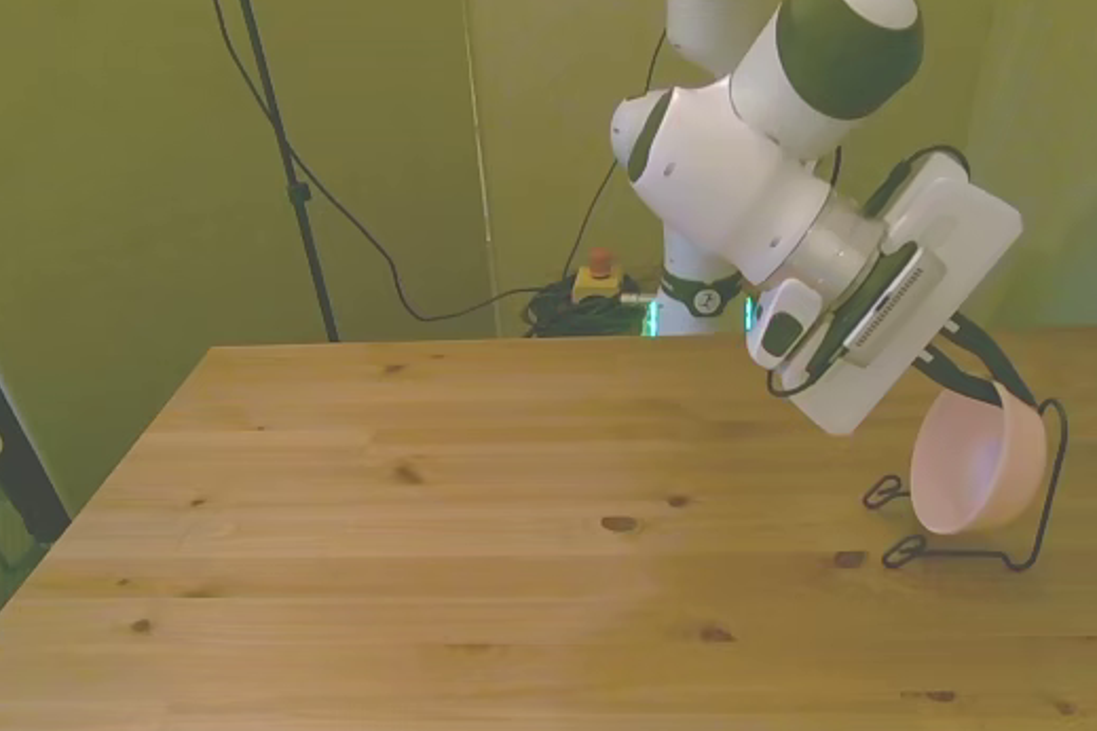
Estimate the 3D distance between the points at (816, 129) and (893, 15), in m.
0.082
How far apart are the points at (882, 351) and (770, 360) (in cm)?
8.1
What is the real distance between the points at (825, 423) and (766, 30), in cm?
27.7
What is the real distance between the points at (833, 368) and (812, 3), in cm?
24.4
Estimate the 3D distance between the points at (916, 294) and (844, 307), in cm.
5.1
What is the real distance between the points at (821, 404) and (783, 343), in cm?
6.0
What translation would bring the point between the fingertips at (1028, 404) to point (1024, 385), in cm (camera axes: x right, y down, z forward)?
-1.1, -1.4, -1.5
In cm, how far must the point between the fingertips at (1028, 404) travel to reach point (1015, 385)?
2.6
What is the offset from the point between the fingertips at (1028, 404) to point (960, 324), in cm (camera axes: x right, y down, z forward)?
-6.0, -5.7, -2.2
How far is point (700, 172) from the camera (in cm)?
55.3
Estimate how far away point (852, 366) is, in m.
0.605
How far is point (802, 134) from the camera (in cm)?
57.6
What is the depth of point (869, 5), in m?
0.511
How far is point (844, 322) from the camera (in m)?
0.596
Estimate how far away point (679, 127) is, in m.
0.554
